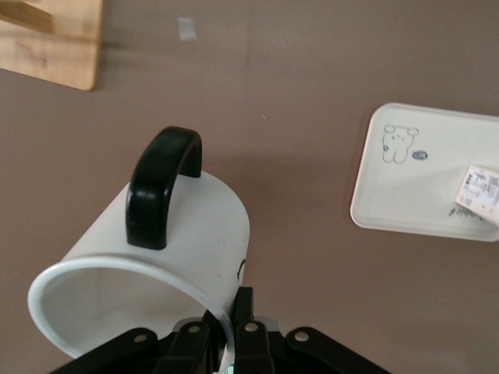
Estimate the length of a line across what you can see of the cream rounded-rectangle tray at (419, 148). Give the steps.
Actual span ≈ 22.4 cm
Edge pixels: (423, 233), (437, 109)
Span in pixels = √((437 − 423)² + (233 − 109)²) = 125 px
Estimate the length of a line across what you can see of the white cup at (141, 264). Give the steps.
Actual span ≈ 8.4 cm
Edge pixels: (60, 260), (242, 270)
Span in pixels = √((242 − 60)² + (270 − 260)²) = 182 px
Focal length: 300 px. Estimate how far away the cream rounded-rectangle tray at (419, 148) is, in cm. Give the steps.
Depth = focal length × actual span ÷ span in pixels = 300 × 22.4 ÷ 125 = 53.8 cm
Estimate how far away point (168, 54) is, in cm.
46.6
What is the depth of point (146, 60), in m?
0.47
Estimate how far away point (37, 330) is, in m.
0.62
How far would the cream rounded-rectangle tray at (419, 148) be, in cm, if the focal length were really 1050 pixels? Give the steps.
Depth = focal length × actual span ÷ span in pixels = 1050 × 22.4 ÷ 125 = 188.2 cm
